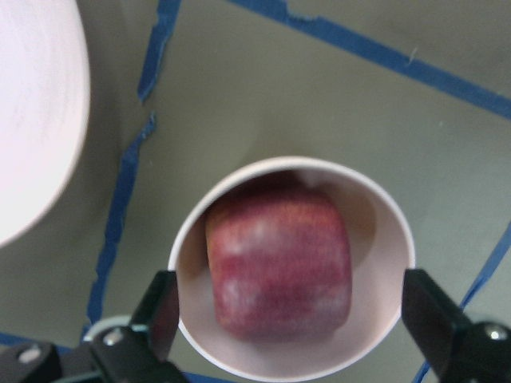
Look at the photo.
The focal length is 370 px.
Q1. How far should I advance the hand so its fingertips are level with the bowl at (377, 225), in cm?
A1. roughly 3.9 cm

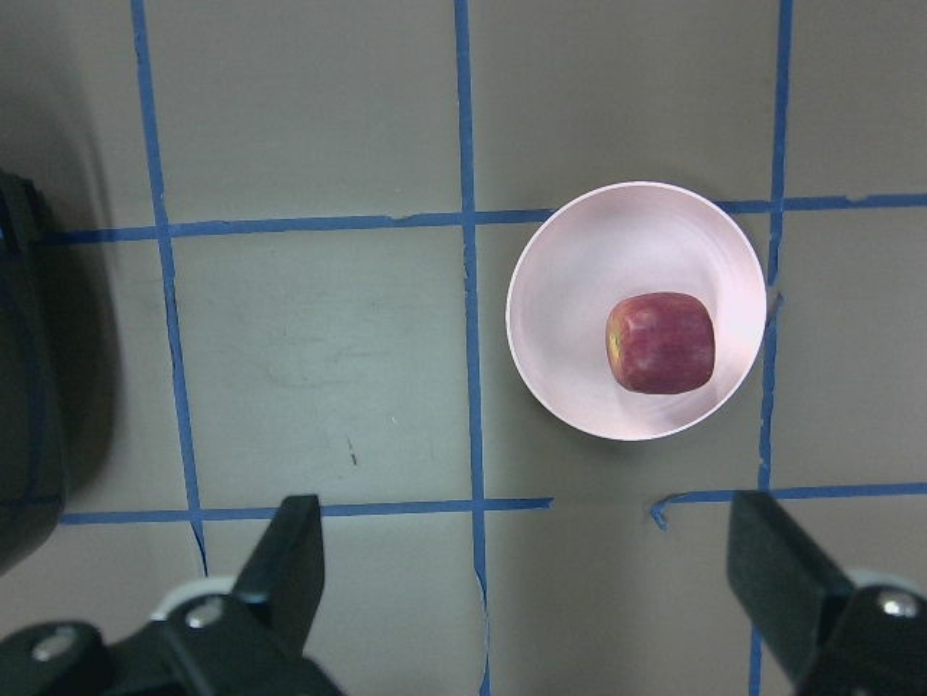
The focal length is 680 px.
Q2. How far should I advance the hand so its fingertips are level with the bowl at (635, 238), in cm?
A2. roughly 38.2 cm

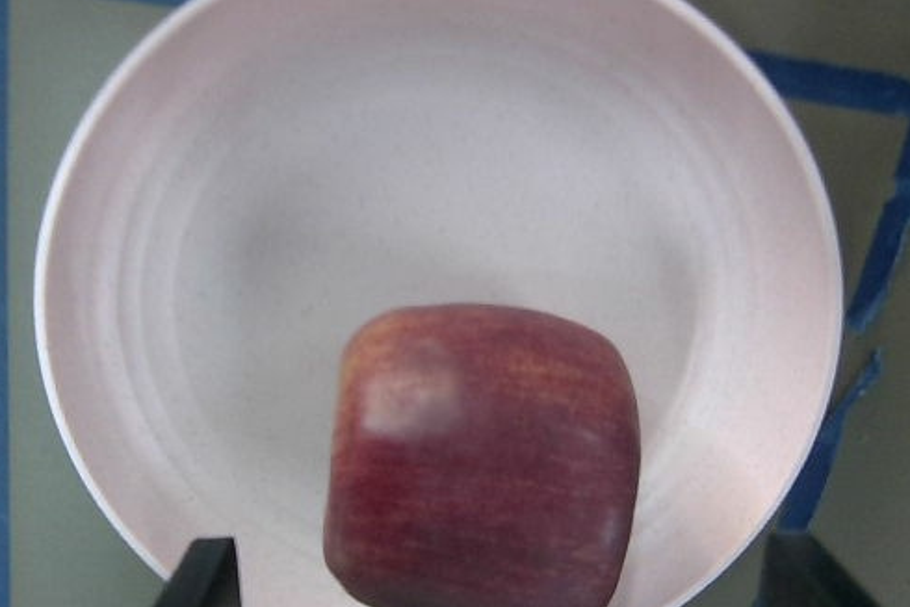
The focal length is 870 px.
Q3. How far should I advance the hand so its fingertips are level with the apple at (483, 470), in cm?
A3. roughly 1.3 cm

